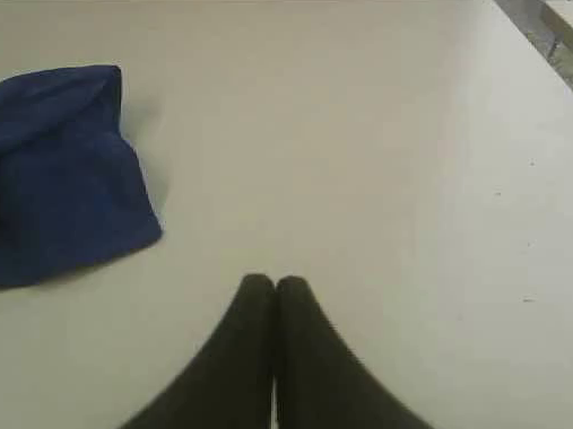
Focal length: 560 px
Please tell me the depth of the towel @ x=19, y=177 as seen from the camera. Answer: 35.1 cm.
Which has the larger depth value, the spot at pixel x=64, y=321 or the spot at pixel x=432, y=1? Answer: The spot at pixel x=432, y=1.
If I'm looking through this camera, how far away is the spot at pixel x=107, y=87? Answer: 41.6 cm.
Is the spot at pixel x=205, y=239 or is the spot at pixel x=158, y=146 the farther one from the camera? Answer: The spot at pixel x=158, y=146.
Which one is more in the foreground, the spot at pixel x=140, y=0 or the spot at pixel x=362, y=102? Answer: The spot at pixel x=362, y=102.
